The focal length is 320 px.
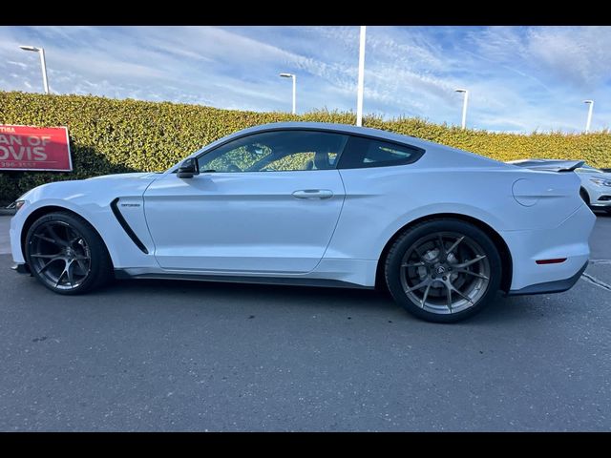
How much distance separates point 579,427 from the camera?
1.56 m

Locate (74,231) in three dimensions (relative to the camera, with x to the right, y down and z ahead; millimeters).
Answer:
(-1994, 21, 2809)

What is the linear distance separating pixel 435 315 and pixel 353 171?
128 centimetres

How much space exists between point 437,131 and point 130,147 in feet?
29.5

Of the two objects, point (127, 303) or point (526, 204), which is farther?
point (127, 303)

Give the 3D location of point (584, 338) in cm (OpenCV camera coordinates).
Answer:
(204, 80, 237)

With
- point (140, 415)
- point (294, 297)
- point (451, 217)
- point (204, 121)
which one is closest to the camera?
point (140, 415)

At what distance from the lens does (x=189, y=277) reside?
276 cm

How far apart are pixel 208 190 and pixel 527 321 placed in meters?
2.75

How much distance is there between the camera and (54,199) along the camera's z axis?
2.80 meters

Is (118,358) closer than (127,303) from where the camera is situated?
Yes

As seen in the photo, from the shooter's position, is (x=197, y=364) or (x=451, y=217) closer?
(x=197, y=364)

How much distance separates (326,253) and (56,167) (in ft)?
26.3

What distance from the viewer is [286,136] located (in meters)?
2.75

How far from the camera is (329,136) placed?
2660 millimetres

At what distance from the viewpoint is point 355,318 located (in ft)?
8.44

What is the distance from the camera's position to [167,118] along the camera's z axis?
8.11 metres

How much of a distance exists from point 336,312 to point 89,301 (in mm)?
2120

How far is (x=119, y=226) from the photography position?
273 centimetres

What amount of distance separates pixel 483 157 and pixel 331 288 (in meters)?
1.73

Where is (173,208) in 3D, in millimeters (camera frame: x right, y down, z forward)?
(-1076, -167, 2643)

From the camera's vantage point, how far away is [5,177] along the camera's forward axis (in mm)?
7371

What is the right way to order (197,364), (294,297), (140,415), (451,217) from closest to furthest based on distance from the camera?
(140,415) < (197,364) < (451,217) < (294,297)
